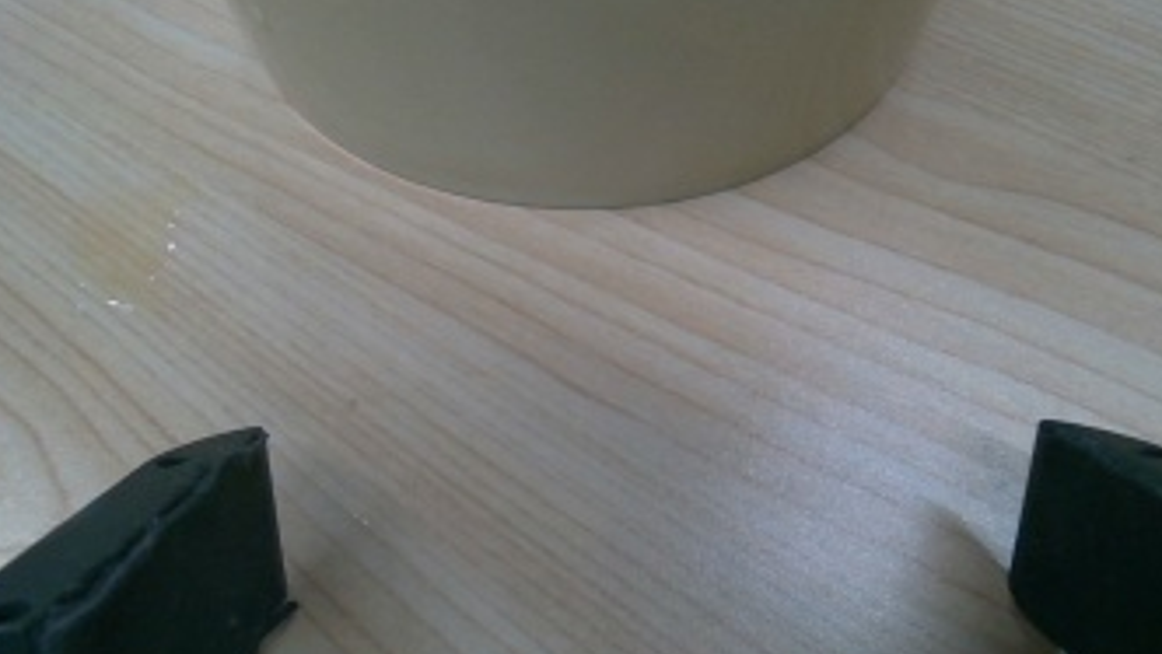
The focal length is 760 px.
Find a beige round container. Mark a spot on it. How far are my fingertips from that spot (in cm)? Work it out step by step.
Where the fingertips would meet: at (640, 439), depth ~ 11.2 cm
Beige round container: at (537, 89), depth ~ 10.3 cm
Forward = object depth - fingertip depth = 10.3 - 11.2 = -0.9 cm
Right of the fingertips ~ -1.5 cm
Down from the fingertips ~ -4.8 cm
Distance = sqrt(forward**2 + right**2 + down**2) = sqrt((-0.9)**2 + (-1.5)**2 + (-4.8)**2) = 5.1 cm
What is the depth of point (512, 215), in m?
0.124
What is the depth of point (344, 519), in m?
0.101
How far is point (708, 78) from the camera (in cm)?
10.4
